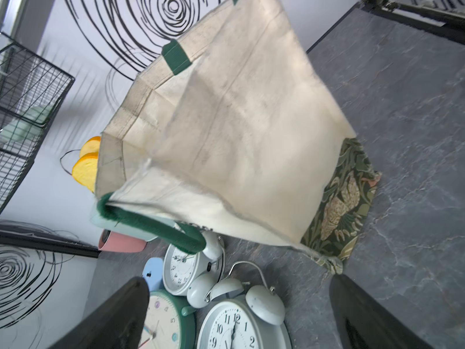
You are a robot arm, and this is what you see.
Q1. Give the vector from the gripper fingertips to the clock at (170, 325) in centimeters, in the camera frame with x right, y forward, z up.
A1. (-11.0, 21.5, -17.4)

